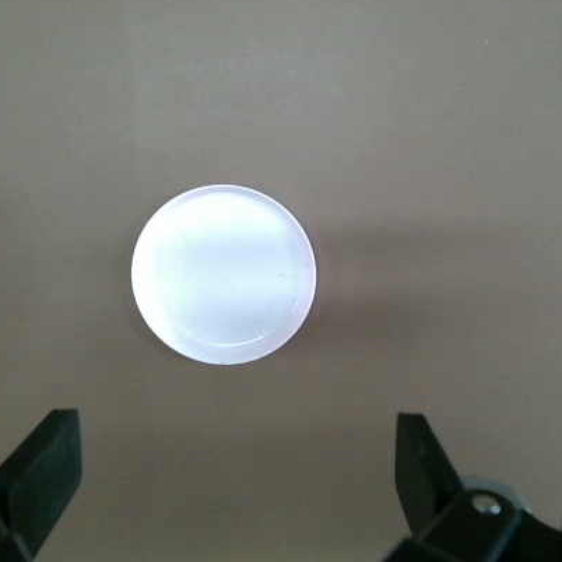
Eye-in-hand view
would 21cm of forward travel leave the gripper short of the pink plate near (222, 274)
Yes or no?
Yes
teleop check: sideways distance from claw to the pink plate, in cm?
Left by 4.3cm
